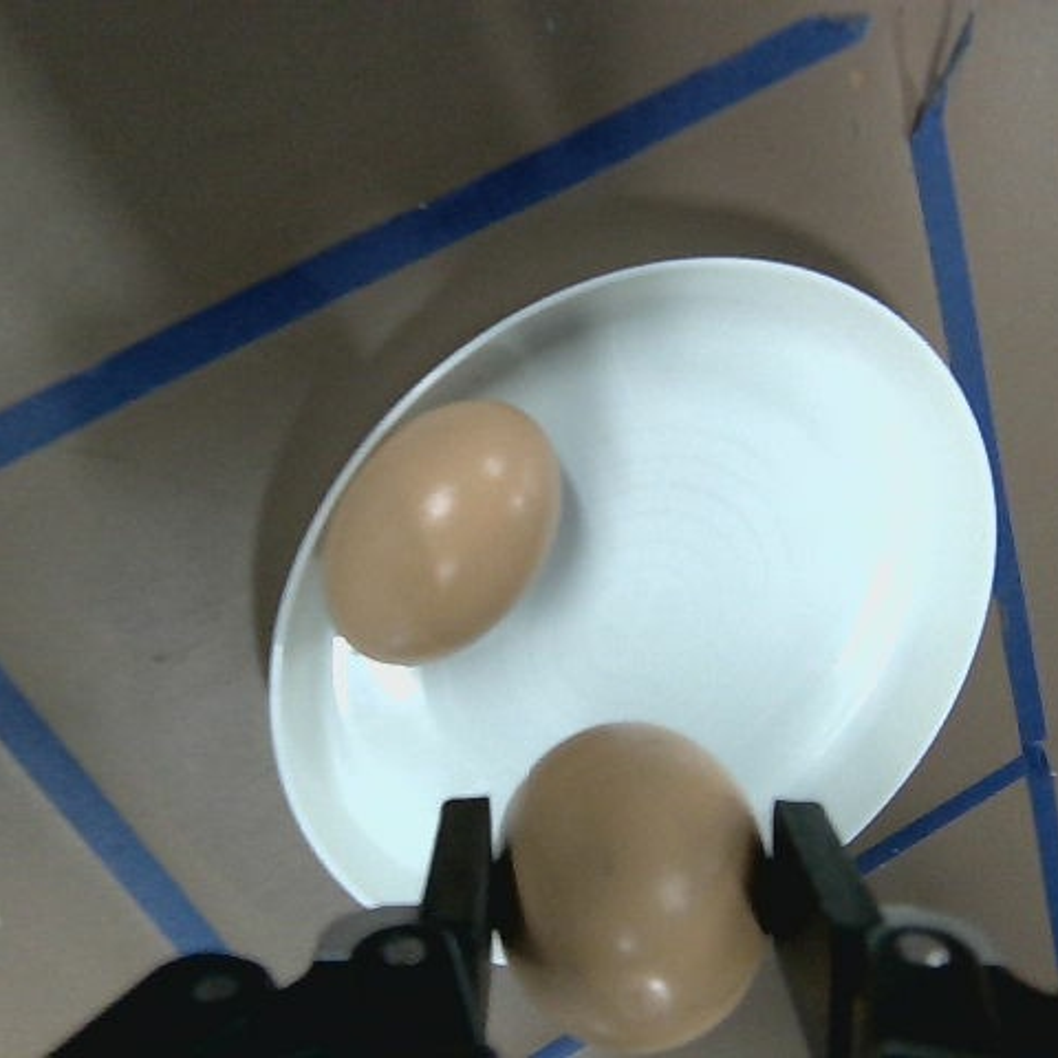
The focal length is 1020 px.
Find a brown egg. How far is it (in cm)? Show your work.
Pixel: (635, 946)
Endpoints: (516, 888), (748, 888)
Apparent size = 748 - 516 = 232 px
Actual size ≈ 3.2 cm
Distance from the camera = focal length * actual size / apparent size = 1020 * 3.2 / 232 = 14.1 cm
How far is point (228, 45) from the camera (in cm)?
18.3
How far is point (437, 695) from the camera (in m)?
0.24
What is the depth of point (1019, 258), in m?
0.25
